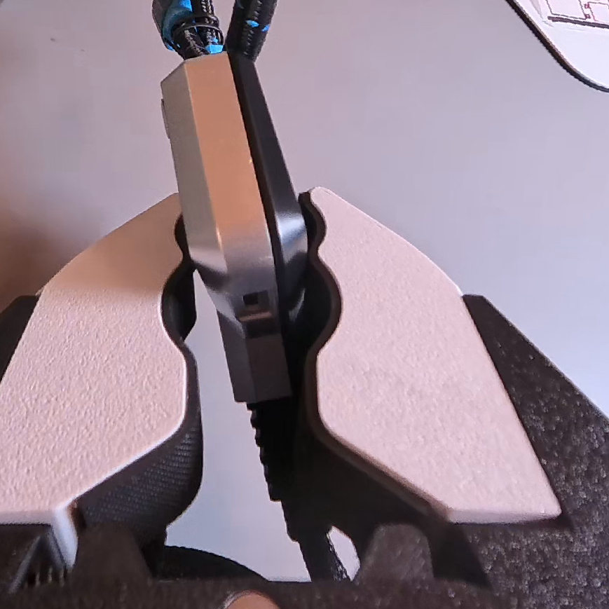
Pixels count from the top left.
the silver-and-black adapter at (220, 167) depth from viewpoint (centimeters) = 8.5
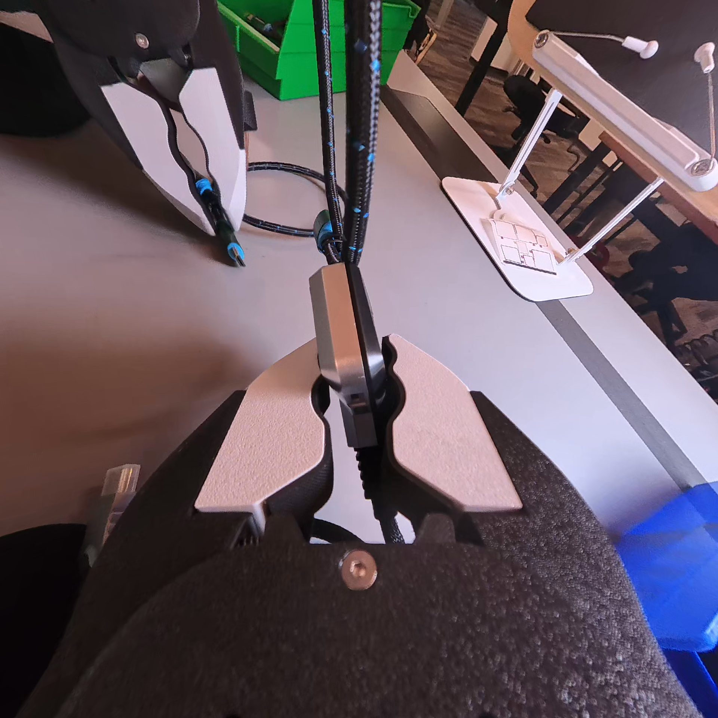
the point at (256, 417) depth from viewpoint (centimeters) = 8.5
